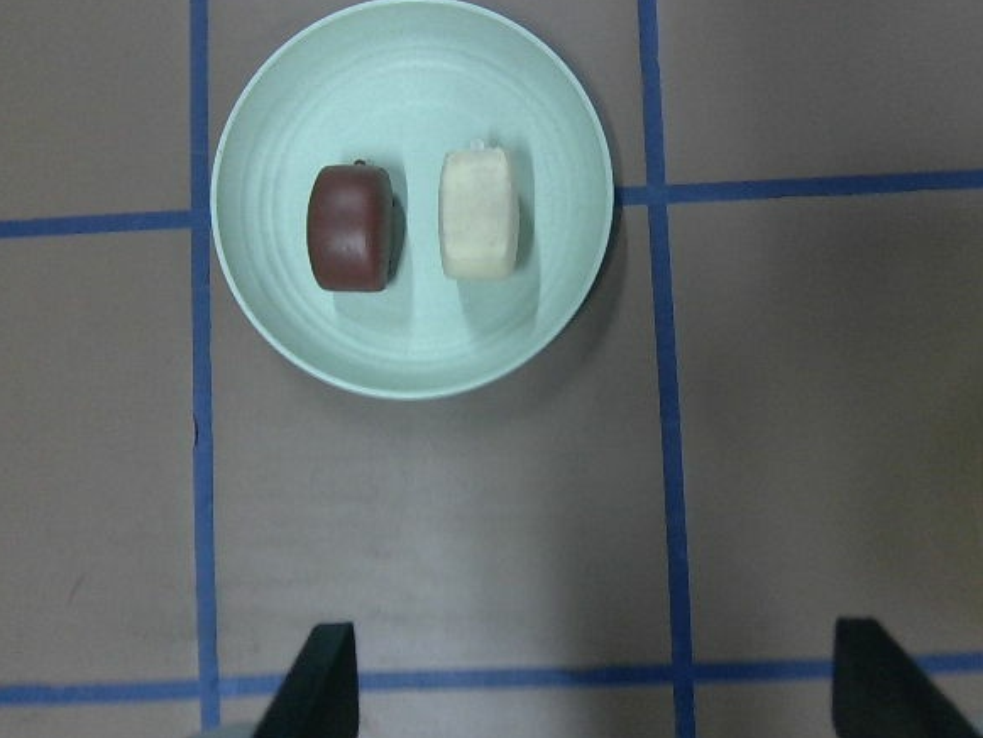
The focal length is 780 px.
**Along the approach axis, how far is the pale green plate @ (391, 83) ahead of the jaws? No need to be exact.**
27 cm

**Check: the pale green plate lies to the left of the end effector? Yes or no?**
yes

**Please tell me how far I should go up or down in the gripper's frame to center on the pale green plate. No need to be exact.**
up 17 cm

